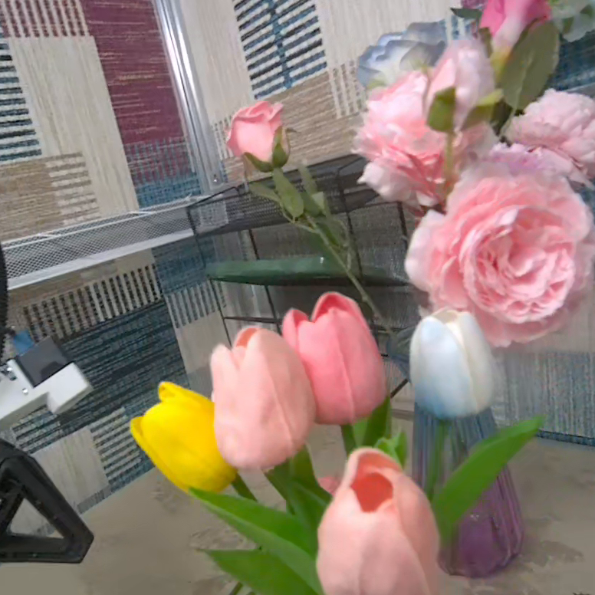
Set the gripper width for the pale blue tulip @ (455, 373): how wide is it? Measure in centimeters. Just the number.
3.3
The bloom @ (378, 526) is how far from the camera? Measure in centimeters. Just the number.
12.3
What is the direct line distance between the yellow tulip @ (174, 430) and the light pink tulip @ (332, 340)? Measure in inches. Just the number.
2.6
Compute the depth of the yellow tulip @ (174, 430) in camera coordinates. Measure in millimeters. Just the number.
193
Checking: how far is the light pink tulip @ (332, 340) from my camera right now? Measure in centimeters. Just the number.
18.2
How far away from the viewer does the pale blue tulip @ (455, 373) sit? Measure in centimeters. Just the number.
20.7
